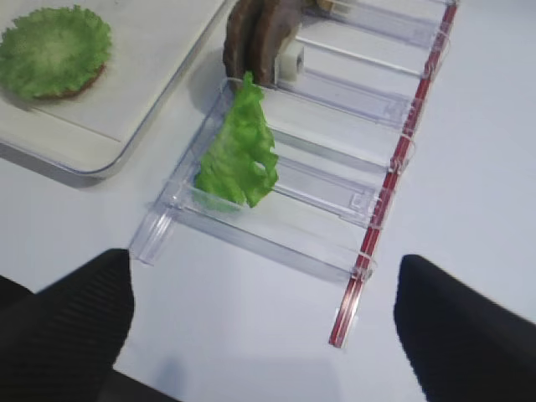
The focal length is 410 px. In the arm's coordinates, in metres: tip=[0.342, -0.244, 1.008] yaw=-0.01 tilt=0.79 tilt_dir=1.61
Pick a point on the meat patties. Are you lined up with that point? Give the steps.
Meat patties: pixel (260, 38)
Where the gripper would land if lowered vertically: (281, 330)
Error right in the image ≈ -0.012 m
Error up in the image ≈ 0.216 m
Image right, in the arm's axes = (cos(yaw), sin(yaw)) = (cos(-0.01), sin(-0.01)) = (1.000, -0.010)
Image up, in the arm's axes = (-sin(yaw), cos(yaw)) = (0.010, 1.000)
Move = error right × image right + error up × image up = -0.012 × (1.000, -0.010) + 0.216 × (0.010, 1.000) = (-0.010, 0.216) m
Goal = tip + move = (0.342, -0.244) + (-0.010, 0.216) = (0.332, -0.028) m
Distance to move = √((-0.010)² + 0.216²) = 0.216 m
Lined up (within 0.02 m)? 0.216 ≥ 0.02, so no
